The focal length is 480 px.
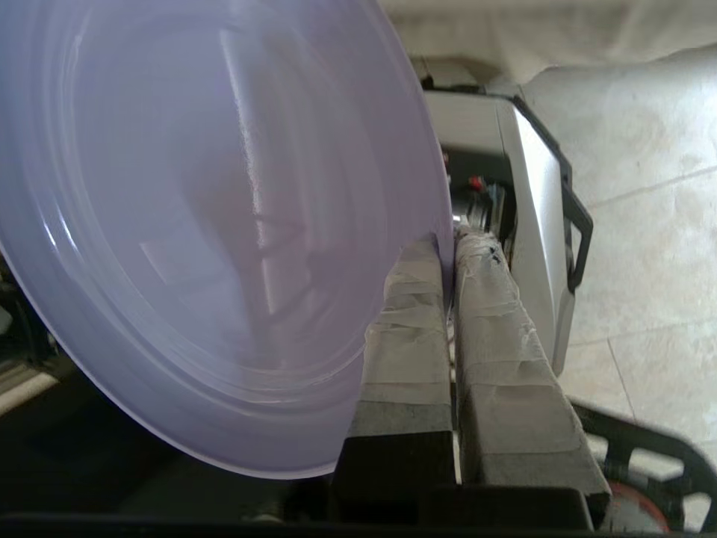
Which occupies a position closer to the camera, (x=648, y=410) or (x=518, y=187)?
(x=518, y=187)

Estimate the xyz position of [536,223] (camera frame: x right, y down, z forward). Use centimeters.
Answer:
(32.5, -8.2, 84.3)

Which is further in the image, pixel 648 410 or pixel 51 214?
pixel 648 410

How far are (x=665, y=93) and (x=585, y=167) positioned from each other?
20.3 centimetres

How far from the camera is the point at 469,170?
910 millimetres

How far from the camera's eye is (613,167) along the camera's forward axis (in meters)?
0.977

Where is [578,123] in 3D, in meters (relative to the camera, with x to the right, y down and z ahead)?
(0.469, -0.310, 0.978)

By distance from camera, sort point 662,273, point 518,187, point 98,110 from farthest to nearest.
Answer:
point 662,273
point 518,187
point 98,110

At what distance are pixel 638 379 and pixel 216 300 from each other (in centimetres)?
122.7

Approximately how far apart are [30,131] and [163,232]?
6.0 centimetres

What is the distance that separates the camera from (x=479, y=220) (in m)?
0.955

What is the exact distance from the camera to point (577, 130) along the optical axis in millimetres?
985

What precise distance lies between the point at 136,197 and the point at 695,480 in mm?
386

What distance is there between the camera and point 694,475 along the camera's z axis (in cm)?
30.9

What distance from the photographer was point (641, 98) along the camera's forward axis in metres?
0.901

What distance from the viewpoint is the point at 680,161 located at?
0.910 m

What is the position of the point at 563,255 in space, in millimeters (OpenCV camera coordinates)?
(392, -25, 879)

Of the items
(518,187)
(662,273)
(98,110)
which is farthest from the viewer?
(662,273)

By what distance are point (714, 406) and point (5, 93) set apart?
138.3 cm

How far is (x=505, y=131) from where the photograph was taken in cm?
81.8

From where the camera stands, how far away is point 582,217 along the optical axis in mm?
852

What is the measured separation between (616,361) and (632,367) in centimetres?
4.1
